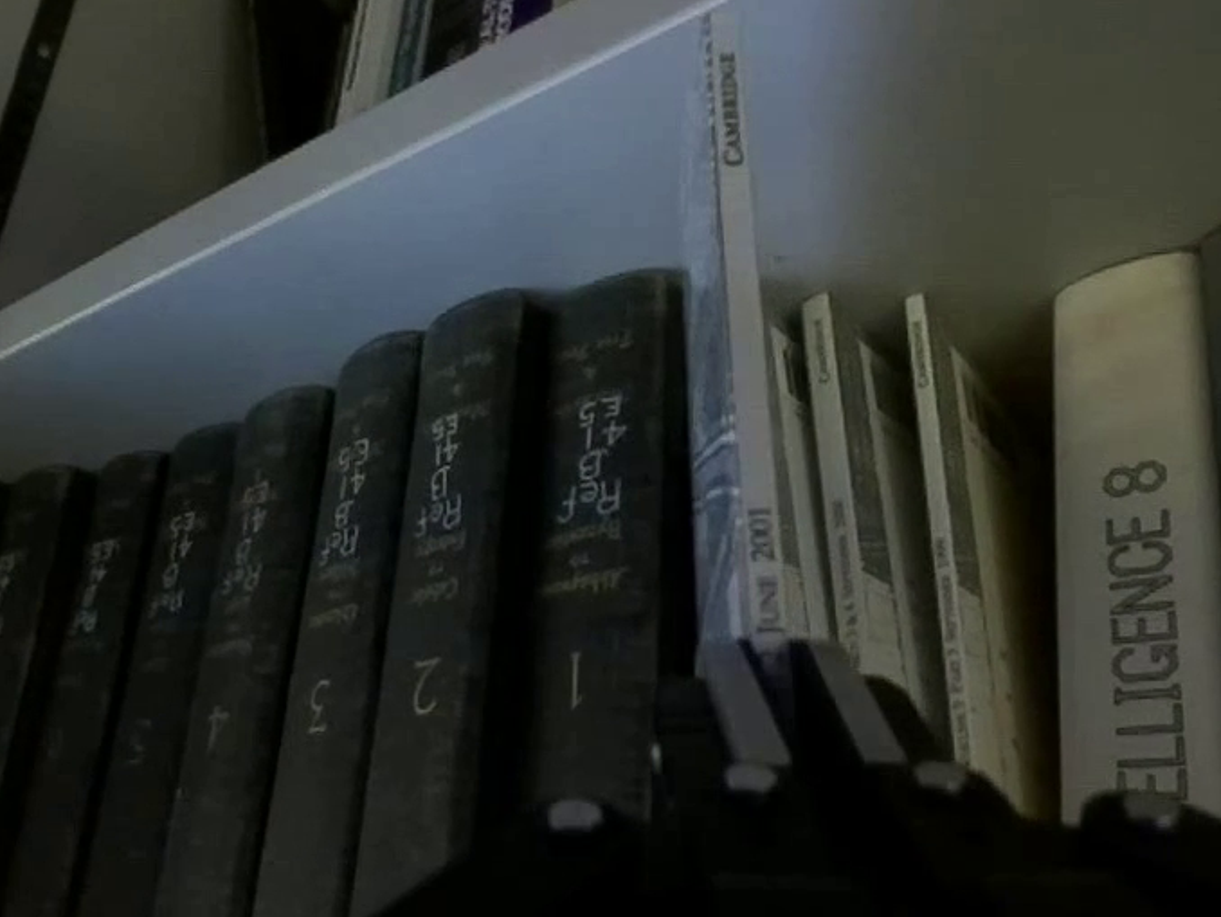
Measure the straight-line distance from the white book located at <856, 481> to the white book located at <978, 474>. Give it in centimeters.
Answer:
5.6
